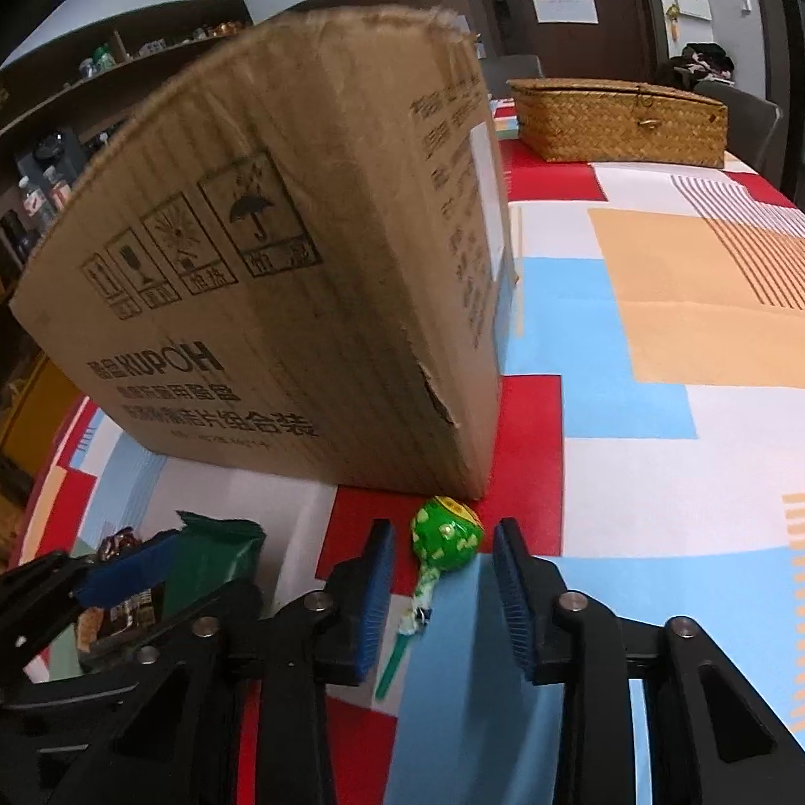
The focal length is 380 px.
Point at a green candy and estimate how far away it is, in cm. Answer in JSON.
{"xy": [446, 532], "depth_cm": 11.8}
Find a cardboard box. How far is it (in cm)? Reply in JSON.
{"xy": [275, 278], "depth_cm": 6.3}
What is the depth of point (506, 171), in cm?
33.3
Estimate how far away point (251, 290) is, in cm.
6.7
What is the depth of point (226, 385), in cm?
10.2
